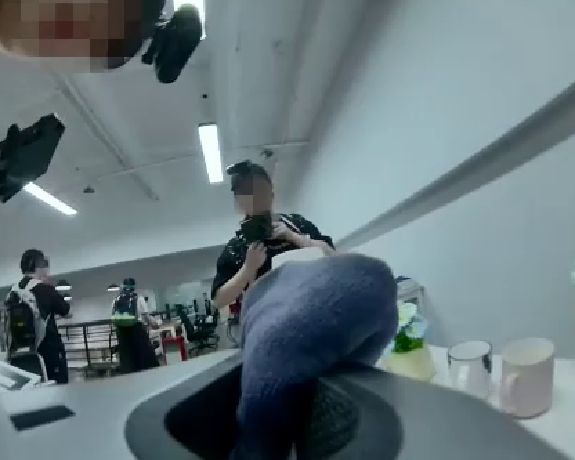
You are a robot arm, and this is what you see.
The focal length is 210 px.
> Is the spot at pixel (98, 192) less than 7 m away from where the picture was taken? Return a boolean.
True
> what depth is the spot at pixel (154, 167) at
Roughly 3.114 m
